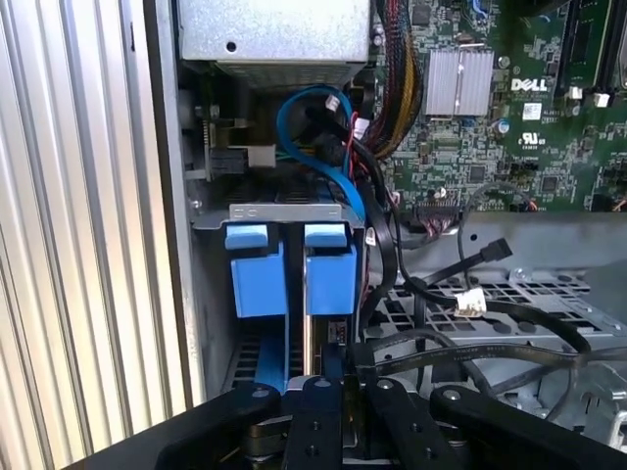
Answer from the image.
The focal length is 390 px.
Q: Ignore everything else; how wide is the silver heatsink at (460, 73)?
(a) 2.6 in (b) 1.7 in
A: b
